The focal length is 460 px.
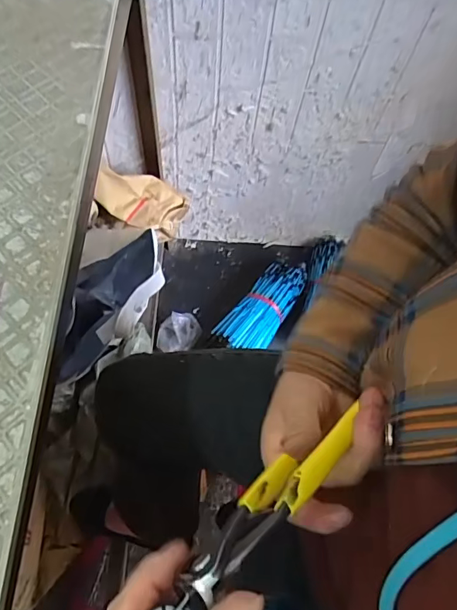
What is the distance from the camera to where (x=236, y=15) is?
0.706 m

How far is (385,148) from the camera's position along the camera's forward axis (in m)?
0.940

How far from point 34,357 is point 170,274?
0.899 m

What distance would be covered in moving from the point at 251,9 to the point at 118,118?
330mm

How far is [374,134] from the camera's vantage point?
908 millimetres

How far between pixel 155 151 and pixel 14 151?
2.008ft

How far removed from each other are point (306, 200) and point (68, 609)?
3.273 feet

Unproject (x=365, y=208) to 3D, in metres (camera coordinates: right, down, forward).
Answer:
(0.326, -0.230, 1.135)

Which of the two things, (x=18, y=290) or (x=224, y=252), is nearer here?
(x=18, y=290)

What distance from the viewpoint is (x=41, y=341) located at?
331mm

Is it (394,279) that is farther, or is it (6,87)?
(6,87)

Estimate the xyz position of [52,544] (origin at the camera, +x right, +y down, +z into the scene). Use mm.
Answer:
(-353, 479, 896)

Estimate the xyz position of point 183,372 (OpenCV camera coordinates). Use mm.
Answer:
(-52, 77, 524)

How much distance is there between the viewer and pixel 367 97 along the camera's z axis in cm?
83.0

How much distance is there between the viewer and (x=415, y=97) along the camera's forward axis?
82.7cm

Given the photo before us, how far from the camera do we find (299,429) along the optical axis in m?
0.279

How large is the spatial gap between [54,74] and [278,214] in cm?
76.2

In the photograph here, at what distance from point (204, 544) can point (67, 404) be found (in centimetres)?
40.4

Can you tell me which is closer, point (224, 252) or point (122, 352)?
point (122, 352)

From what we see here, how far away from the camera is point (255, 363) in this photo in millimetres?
528

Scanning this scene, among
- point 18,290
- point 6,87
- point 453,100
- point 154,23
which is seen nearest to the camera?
point 18,290

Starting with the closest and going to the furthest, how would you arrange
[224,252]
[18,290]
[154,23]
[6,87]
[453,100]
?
[18,290] → [6,87] → [154,23] → [453,100] → [224,252]

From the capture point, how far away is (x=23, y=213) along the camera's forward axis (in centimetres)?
37.8
